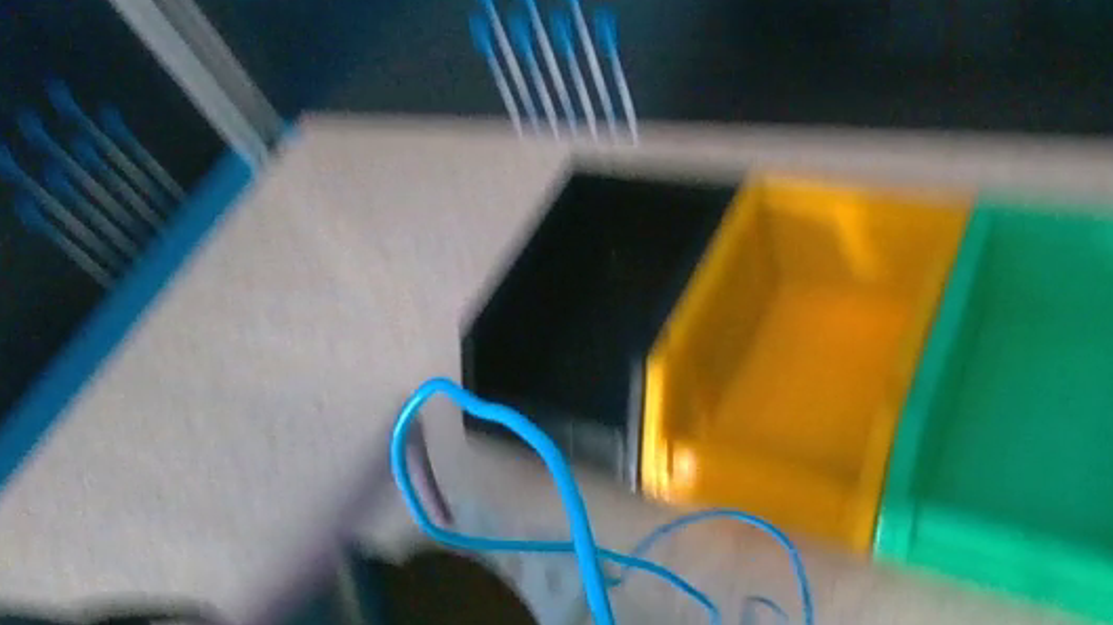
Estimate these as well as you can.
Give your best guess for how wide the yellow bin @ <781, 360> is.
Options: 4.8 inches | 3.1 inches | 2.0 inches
4.8 inches
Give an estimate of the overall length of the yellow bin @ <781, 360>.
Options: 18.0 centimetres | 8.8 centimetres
18.0 centimetres
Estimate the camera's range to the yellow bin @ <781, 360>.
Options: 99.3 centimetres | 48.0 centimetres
48.0 centimetres
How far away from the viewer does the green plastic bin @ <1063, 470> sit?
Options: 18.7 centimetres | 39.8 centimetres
39.8 centimetres
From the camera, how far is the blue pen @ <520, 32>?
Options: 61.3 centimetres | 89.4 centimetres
61.3 centimetres
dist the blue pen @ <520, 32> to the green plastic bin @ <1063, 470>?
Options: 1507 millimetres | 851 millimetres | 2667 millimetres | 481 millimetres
481 millimetres
